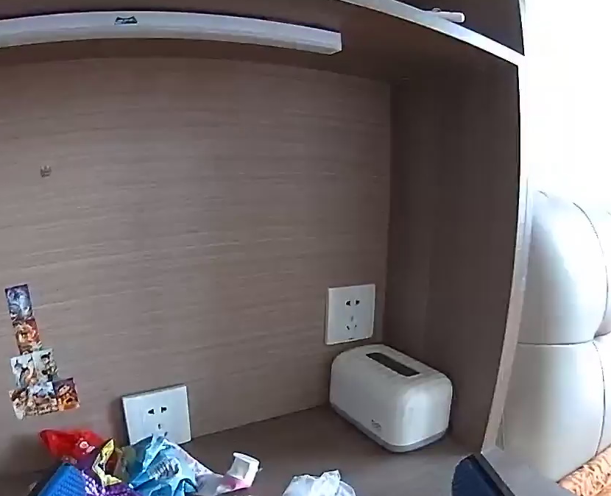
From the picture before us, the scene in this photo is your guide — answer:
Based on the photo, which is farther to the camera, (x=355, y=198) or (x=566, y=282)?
(x=566, y=282)

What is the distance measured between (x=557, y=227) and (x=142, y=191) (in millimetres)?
693

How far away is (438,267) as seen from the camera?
0.601 m

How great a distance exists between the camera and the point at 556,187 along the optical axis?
3.191 ft

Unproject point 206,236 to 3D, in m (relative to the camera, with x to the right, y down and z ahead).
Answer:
(-0.119, -0.015, 0.539)

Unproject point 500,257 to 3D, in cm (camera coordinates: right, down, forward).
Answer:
(23.3, 0.4, 50.9)

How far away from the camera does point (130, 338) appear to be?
503 millimetres

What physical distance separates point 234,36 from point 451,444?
21.75 inches

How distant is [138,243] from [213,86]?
209 mm

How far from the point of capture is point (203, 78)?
20.08 inches

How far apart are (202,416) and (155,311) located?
0.164 m

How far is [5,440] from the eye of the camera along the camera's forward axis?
42.5 cm

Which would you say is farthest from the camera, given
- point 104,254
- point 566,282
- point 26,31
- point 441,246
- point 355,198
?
point 566,282

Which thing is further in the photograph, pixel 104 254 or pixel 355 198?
pixel 355 198

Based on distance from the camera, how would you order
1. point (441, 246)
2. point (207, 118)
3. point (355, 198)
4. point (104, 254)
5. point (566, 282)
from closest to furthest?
point (104, 254), point (207, 118), point (441, 246), point (355, 198), point (566, 282)

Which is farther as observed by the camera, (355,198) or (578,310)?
(578,310)

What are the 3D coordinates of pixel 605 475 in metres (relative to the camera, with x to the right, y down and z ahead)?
(0.665, 0.440, 0.723)

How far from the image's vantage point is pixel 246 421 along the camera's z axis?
59.9 centimetres

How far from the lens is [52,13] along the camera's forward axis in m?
0.288

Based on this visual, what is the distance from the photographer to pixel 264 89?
1.812 ft

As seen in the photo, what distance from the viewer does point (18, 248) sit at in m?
0.424

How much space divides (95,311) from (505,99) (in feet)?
1.769

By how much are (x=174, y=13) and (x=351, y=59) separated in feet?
0.815
